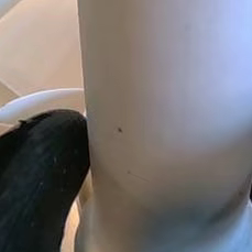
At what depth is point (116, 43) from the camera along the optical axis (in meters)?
0.071

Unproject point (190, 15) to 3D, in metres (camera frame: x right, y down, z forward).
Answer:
(0.010, -0.016, 0.064)

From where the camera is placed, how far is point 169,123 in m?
0.076

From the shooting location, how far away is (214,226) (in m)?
0.093

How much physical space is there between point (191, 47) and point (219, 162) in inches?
0.99

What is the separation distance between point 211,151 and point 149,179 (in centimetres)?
1.3

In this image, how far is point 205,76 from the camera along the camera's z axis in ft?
0.231

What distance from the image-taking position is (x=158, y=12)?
0.065m

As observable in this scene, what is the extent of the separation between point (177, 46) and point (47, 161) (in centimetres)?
2.9

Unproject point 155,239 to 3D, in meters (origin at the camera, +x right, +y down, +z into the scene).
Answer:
(0.006, 0.023, 0.093)

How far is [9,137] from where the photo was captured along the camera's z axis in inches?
3.10

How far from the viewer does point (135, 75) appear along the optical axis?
2.86 inches

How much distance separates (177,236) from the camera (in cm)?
9.2

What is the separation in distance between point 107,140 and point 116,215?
1.8cm

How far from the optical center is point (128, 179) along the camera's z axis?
0.087 metres

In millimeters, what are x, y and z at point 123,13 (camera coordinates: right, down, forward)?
(0, -17, 67)
